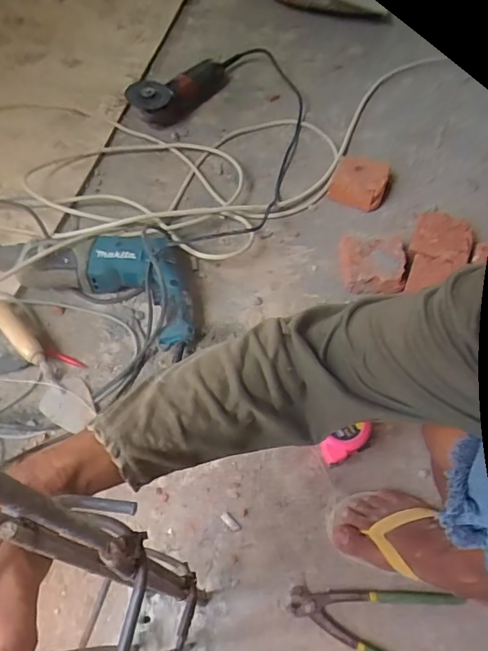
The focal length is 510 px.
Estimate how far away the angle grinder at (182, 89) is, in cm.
118.1
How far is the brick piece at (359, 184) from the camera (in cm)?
105.6
